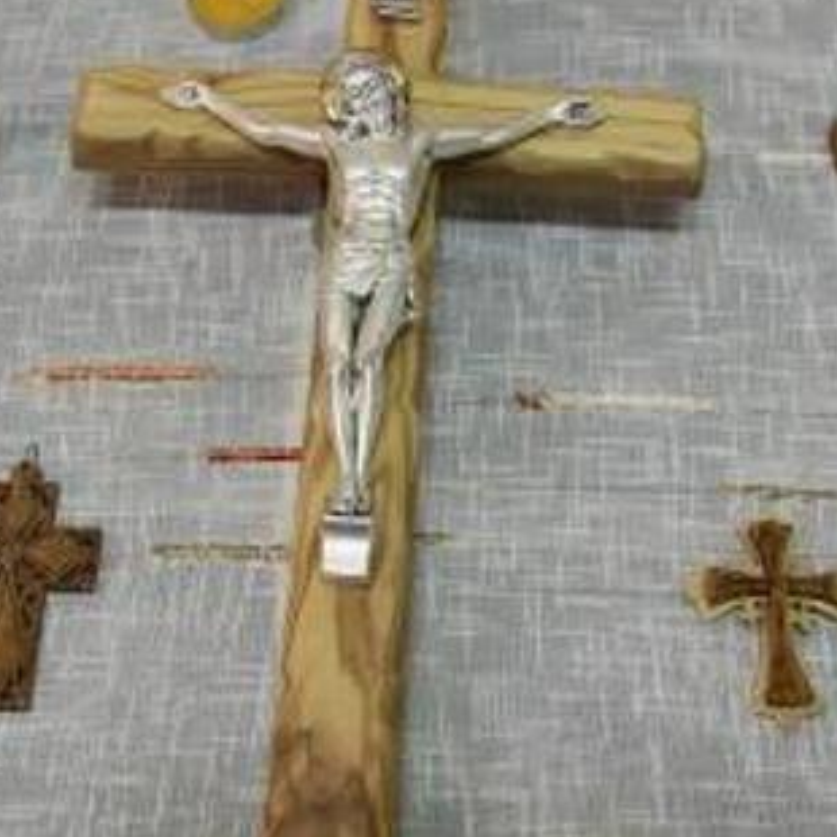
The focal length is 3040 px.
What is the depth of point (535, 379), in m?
1.074
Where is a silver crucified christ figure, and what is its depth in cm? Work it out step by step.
Pixel: (368, 247)
Endpoints: (341, 576), (379, 58)
Span in the image = √((379 - 341)² + (576 - 58)²) = 519 px
Actual span ≈ 17.7 cm
Distance from the camera = focal length × actual span / span in the image = 3040 × 17.7 / 519 = 103.7 cm
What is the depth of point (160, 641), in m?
1.010
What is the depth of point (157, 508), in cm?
104.0
